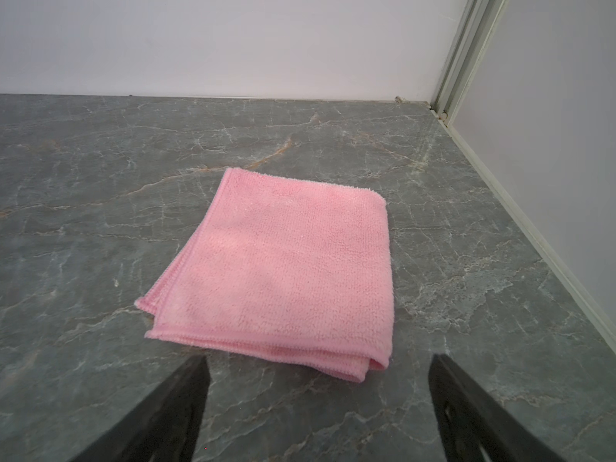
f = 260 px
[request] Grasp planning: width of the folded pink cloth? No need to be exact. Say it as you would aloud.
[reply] One hundred sixty-four millimetres.
